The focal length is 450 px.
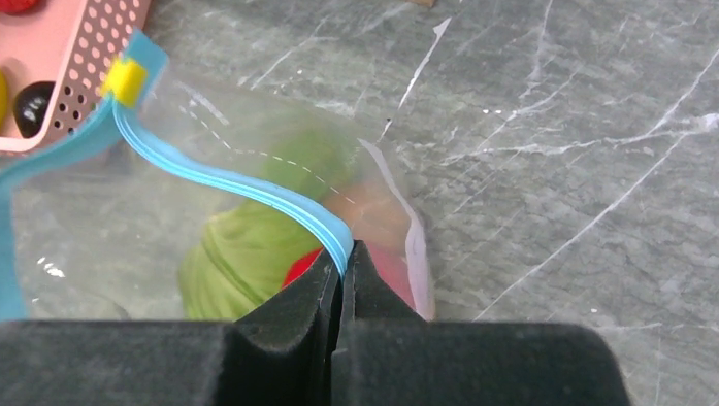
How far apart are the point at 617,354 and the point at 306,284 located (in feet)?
1.030

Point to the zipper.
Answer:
(229, 187)

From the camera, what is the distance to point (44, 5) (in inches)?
18.70

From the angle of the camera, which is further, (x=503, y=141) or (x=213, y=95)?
(x=213, y=95)

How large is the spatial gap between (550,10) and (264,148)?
28.5 cm

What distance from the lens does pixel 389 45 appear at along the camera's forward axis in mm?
409

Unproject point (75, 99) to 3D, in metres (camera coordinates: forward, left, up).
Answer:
(0.370, 0.237, 0.086)

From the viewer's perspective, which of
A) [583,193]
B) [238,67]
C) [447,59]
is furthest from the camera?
[238,67]

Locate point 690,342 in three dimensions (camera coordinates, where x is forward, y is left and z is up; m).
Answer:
(0.319, -0.238, -0.101)

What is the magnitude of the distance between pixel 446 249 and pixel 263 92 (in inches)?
8.68

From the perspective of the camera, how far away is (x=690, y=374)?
1.033ft

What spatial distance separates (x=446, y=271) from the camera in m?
0.356

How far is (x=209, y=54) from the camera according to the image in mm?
436

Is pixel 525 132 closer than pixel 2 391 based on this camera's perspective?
No

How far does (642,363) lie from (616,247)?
0.084 m

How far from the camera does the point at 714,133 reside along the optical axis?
0.349 m

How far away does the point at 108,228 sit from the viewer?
409 mm

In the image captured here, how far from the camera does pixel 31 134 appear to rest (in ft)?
1.235
